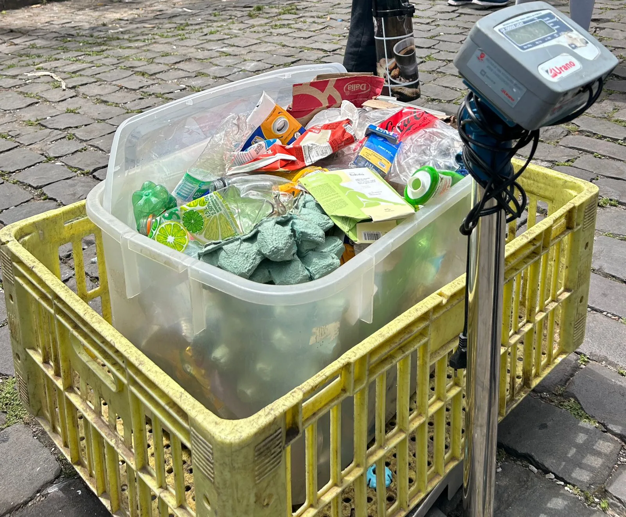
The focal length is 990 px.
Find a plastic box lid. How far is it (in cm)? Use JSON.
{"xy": [181, 134], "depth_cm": 156.2}
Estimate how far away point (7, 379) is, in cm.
168.1
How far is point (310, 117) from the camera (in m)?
1.607
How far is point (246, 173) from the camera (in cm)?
147.3
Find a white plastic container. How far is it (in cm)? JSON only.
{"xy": [240, 311], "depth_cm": 125.9}
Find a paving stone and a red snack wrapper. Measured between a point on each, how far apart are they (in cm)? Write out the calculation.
Paving stone: at (560, 443), depth ≈ 151.5 cm
Red snack wrapper: at (302, 149), depth ≈ 148.9 cm
Offset in the image plane ≈ 59.4 cm
Depth offset = 151.5 - 148.9 = 2.6 cm
Distance = √(offset in the image plane² + depth offset²) = √(59.4² + 2.6²) = 59.5 cm
